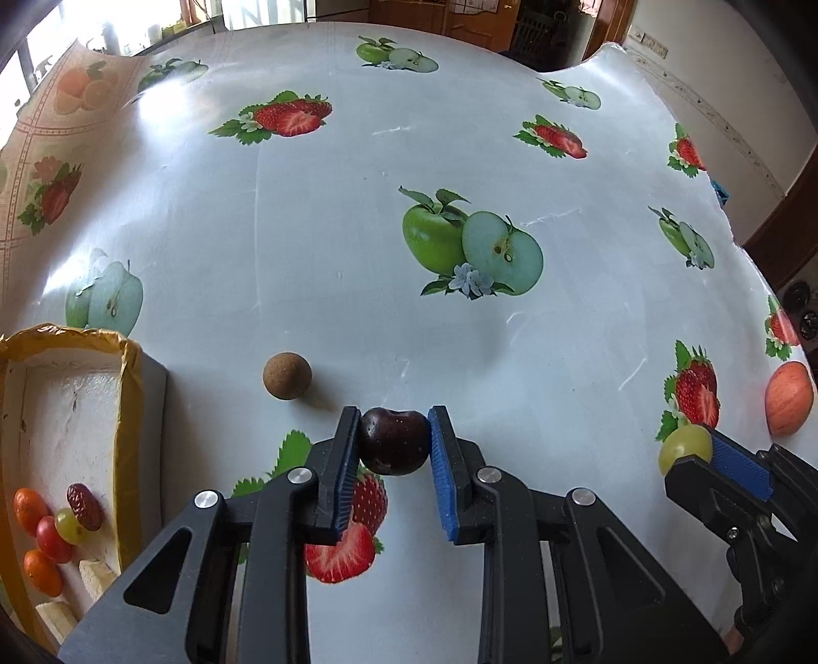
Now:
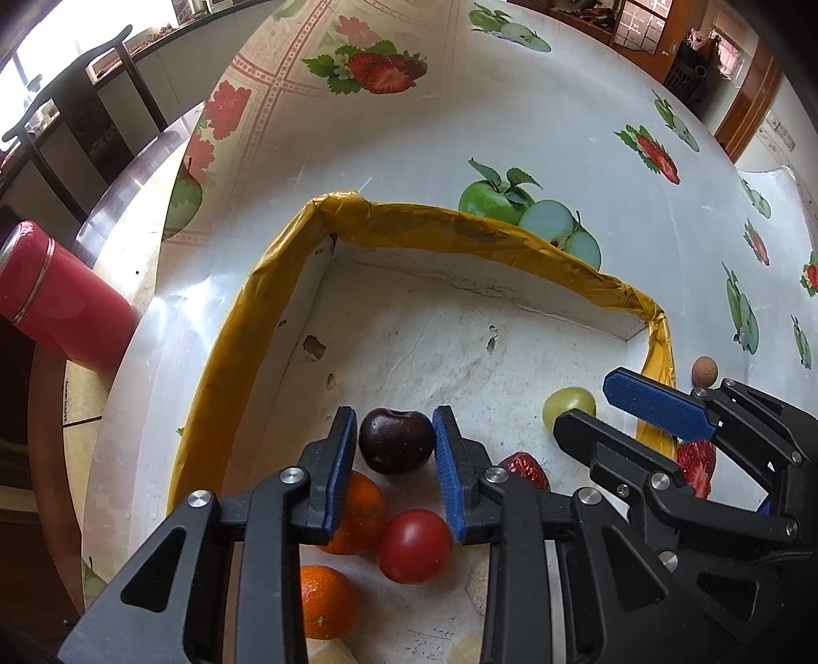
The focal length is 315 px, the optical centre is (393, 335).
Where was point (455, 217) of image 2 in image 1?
[27, 332]
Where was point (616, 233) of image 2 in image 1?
[163, 256]
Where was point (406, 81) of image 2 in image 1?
[66, 200]
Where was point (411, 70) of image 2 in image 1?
[71, 185]
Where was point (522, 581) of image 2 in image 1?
on the gripper
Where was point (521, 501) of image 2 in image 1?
on the gripper
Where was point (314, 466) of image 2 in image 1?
on the gripper
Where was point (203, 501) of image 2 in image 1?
on the gripper
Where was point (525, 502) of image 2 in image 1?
on the gripper
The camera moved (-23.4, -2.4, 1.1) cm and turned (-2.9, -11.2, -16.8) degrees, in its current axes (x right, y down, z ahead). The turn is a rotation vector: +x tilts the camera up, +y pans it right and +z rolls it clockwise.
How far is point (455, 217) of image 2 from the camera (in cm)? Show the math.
Match in image 1: (27, 332)
Lens distortion: too large to triangulate
Depth: about 12.6 cm
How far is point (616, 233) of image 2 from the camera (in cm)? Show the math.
Match in image 1: (163, 256)
Lens distortion: too large to triangulate
Depth: about 16.0 cm
